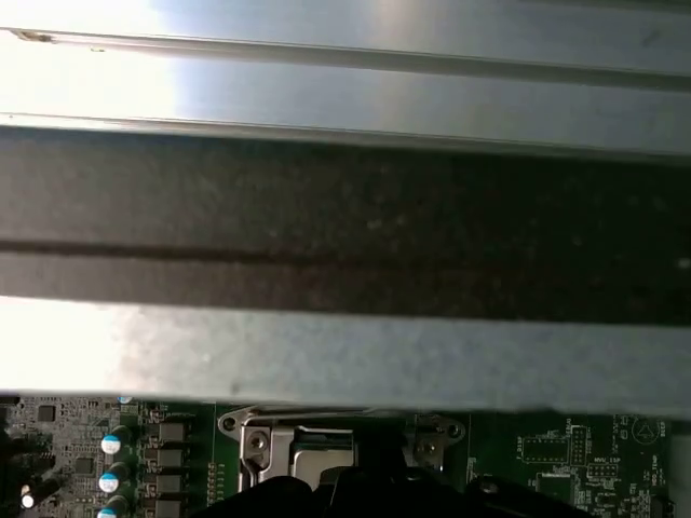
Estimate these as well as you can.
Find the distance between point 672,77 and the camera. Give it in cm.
20.9 centimeters
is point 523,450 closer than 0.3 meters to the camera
yep
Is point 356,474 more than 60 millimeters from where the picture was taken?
yep
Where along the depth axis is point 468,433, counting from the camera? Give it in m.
0.181 meters
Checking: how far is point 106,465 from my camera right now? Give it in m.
0.174 meters
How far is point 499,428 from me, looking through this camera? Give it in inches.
7.1 inches
